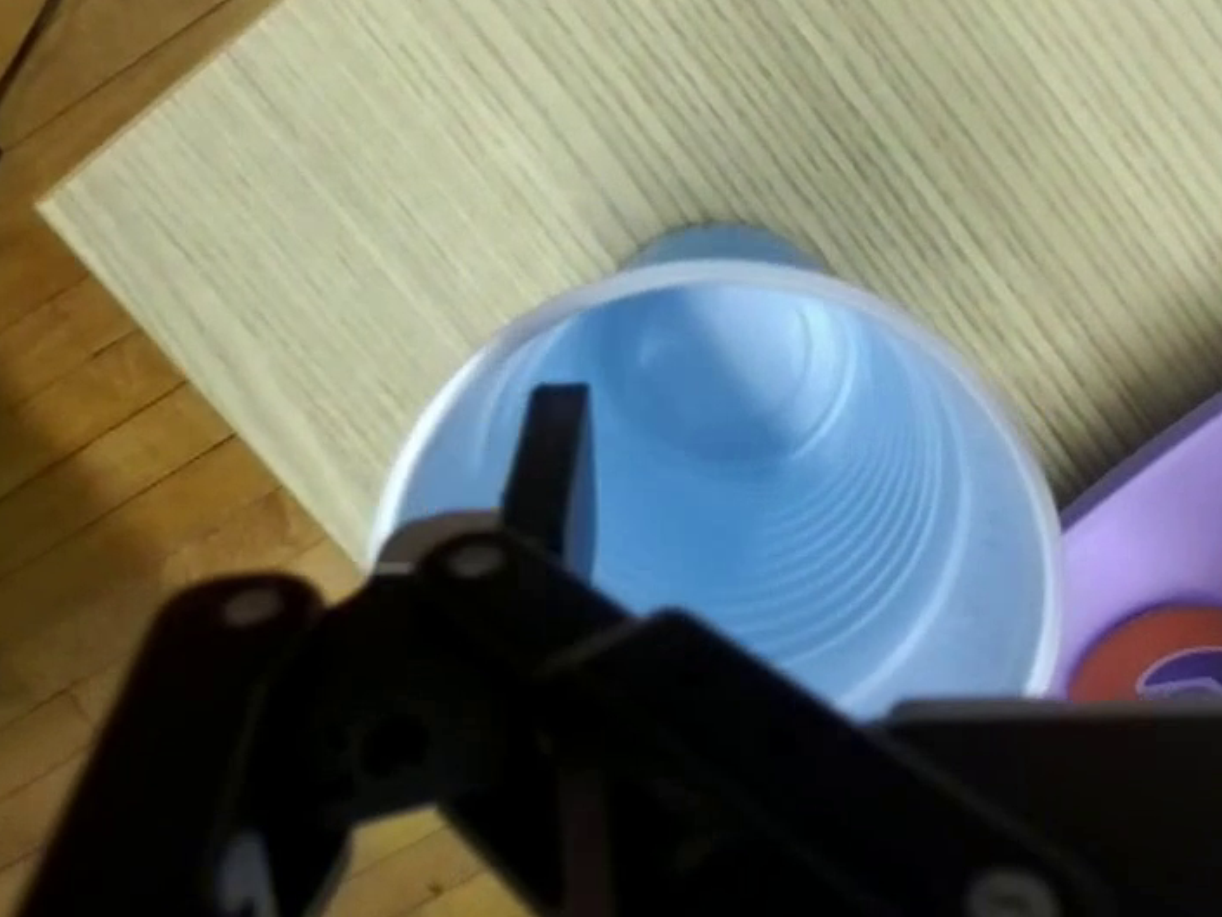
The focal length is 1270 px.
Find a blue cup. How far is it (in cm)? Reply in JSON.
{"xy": [819, 486], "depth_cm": 26.5}
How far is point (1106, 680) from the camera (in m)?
0.28
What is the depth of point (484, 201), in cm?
27.6
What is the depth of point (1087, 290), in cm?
27.7
